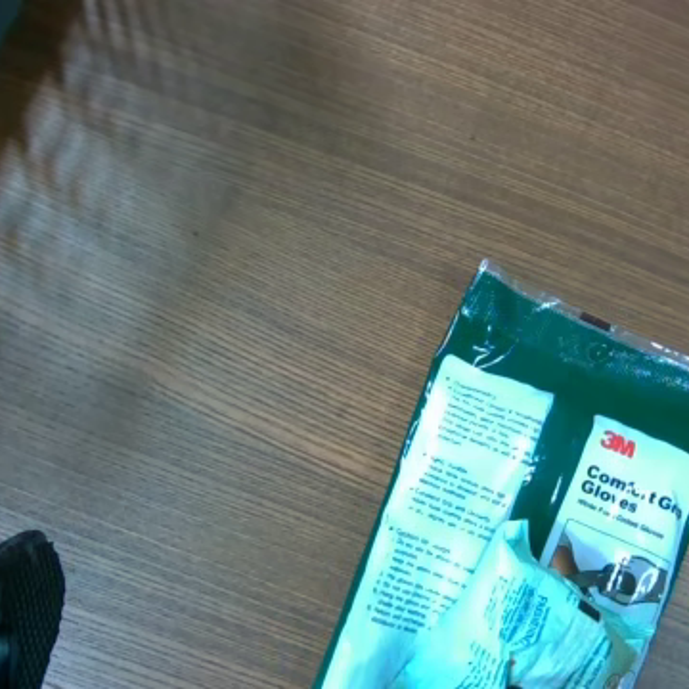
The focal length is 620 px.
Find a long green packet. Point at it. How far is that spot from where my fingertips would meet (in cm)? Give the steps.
Where the fingertips would meet: pixel (381, 566), depth ≈ 9.5 cm
Long green packet: pixel (569, 422), depth ≈ 27.1 cm
Ahead = object depth - fingertip depth = 27.1 - 9.5 = 17.6 cm
Right of the fingertips ≈ 8.0 cm
Down from the fingertips ≈ -0.1 cm
Distance = sqrt(ahead^2 + right^2 + down^2) = sqrt(17.6^2 + 8.0^2 + (-0.1)^2) = 19.3 cm
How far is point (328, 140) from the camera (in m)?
0.298
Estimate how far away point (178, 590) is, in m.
0.258
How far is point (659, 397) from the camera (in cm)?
28.1
